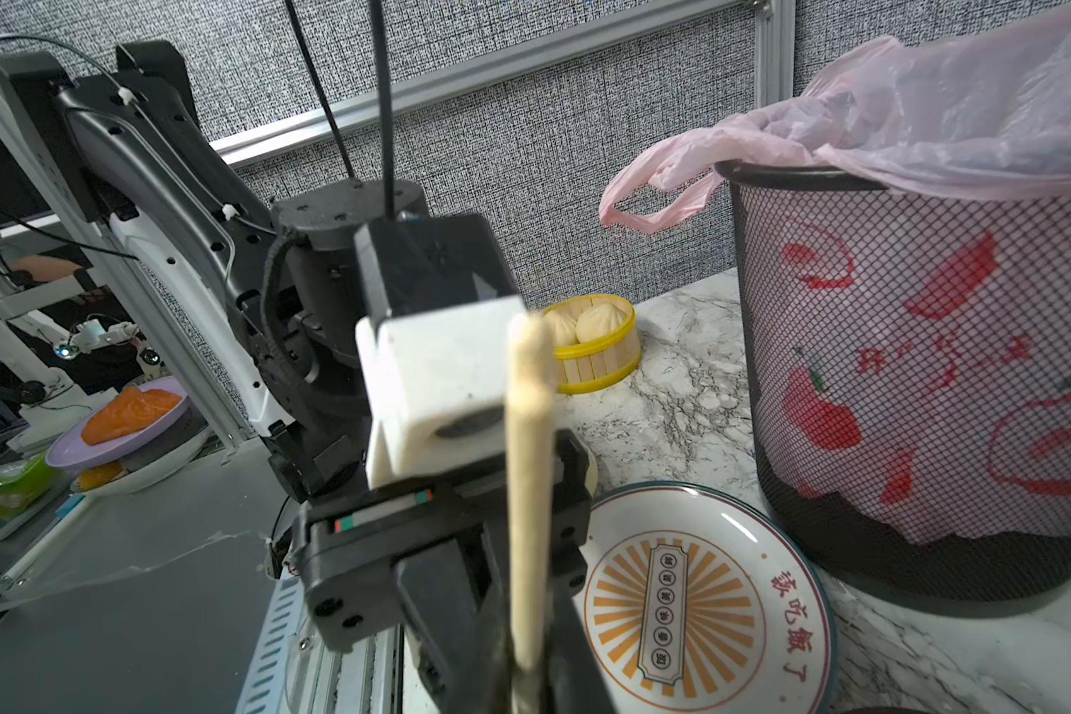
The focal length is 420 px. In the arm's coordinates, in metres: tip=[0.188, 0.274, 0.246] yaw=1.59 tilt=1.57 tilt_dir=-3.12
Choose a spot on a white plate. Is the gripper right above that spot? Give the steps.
White plate: at (713, 648)
Going straight down, the gripper lands: below the image
Gap right in the image ≈ 0.071 m
Gap up in the image ≈ 0.116 m
Image right, in the arm's axes = (cos(yaw), sin(yaw)) = (cos(1.59), sin(1.59)) = (-0.019, 1.000)
Image up, in the arm's axes = (-sin(yaw), cos(yaw)) = (-1.000, -0.019)
Move = gap right × image right + gap up × image up = 0.071 × (-0.019, 1.000) + 0.116 × (-1.000, -0.019) = (-0.117, 0.069) m
Goal = tip + move = (0.188, 0.274) + (-0.117, 0.069) = (0.071, 0.343) m
Length of the move = √((-0.117)² + 0.069²) = 0.136 m
Lined up (within 0.02 m)? 0.136 ≥ 0.02, so no
